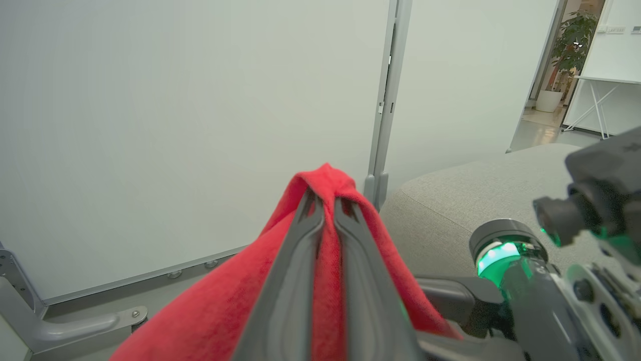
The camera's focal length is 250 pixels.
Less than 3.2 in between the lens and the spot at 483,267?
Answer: nope
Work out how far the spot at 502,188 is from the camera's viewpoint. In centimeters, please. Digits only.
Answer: 55.6
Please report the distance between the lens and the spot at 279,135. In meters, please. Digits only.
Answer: 0.664
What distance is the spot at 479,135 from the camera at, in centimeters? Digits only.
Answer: 115.0
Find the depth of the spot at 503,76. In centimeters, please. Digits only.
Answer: 106.9
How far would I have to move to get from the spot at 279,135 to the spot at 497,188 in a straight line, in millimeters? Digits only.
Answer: 549
